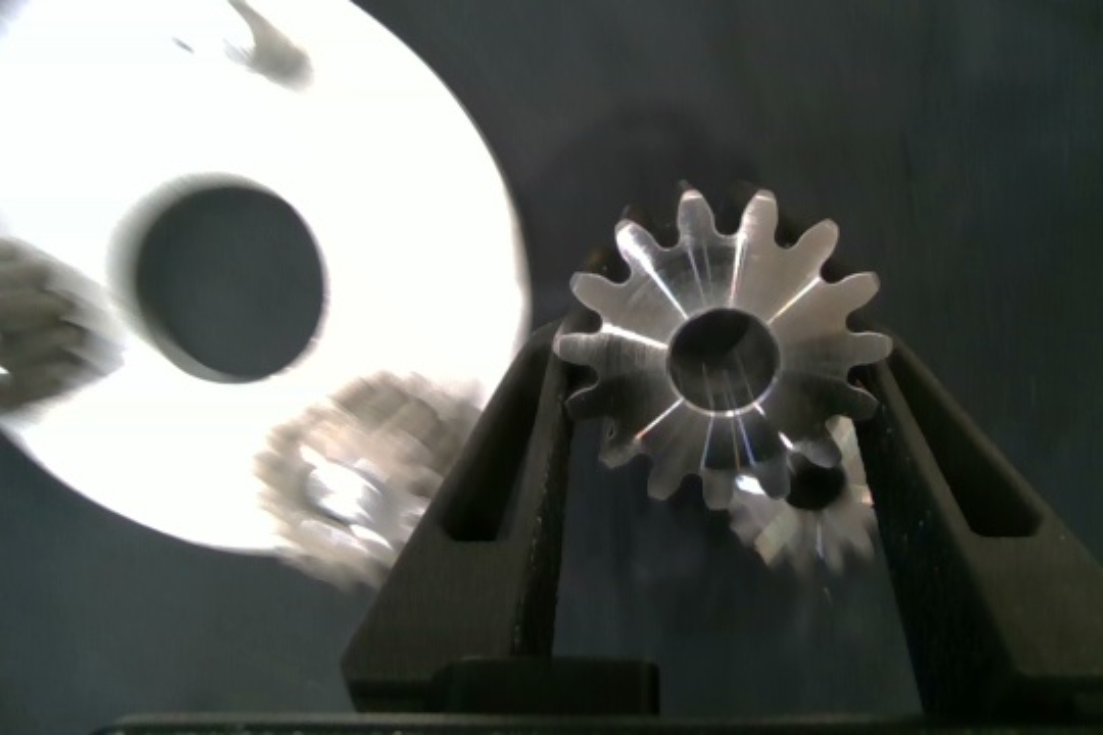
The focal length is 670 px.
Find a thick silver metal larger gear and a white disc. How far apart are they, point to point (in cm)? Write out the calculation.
Thick silver metal larger gear: pixel (715, 313), depth ≈ 9.8 cm
White disc: pixel (131, 119), depth ≈ 14.9 cm
Offset in the image plane ≈ 13.6 cm
Depth offset = 14.9 - 9.8 = 5.1 cm
Total distance = sqrt(offset in the image plane^2 + depth offset^2) = sqrt(13.6^2 + 5.1^2) = 14.5 cm
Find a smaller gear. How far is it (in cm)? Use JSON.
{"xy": [807, 529], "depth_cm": 15.6}
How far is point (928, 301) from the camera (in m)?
0.165
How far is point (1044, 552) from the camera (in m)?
0.074
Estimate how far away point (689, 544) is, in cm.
18.2
